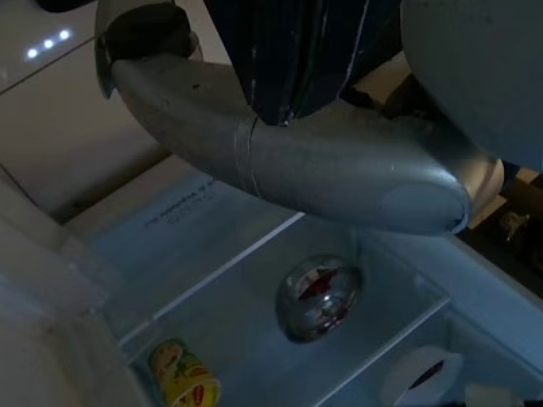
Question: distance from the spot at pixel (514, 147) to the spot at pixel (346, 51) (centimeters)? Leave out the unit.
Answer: 22.5

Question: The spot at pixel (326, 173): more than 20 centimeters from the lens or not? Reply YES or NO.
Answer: YES.

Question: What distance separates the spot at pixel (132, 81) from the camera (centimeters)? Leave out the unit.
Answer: 45.7

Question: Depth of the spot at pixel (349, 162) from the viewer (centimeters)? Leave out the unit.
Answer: 33.7

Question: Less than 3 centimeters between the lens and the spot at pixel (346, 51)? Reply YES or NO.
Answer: NO.

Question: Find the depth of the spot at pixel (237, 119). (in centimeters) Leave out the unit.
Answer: 37.7

